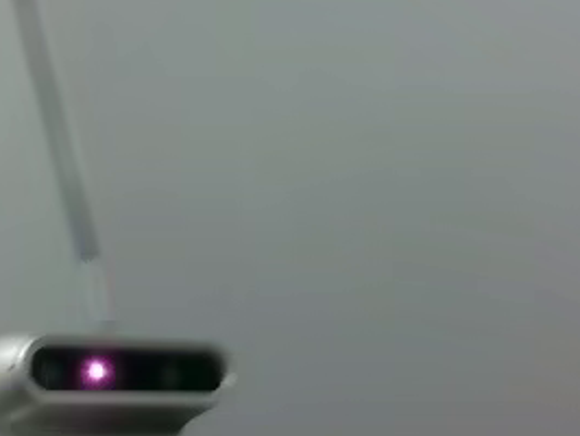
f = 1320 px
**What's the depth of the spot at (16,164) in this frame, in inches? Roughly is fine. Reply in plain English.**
The spot at (16,164) sits about 29 in away.

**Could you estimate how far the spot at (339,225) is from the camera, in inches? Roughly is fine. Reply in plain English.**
29 in.

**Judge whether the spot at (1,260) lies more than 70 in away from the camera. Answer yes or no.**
No

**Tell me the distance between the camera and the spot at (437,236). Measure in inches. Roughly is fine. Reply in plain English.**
It's roughly 30 in from the lens.

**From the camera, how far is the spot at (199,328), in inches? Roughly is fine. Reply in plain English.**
Around 29 in.

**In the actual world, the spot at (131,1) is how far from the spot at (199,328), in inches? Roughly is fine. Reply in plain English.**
About 8 in, straight-line.

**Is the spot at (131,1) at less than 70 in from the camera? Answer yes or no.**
Yes

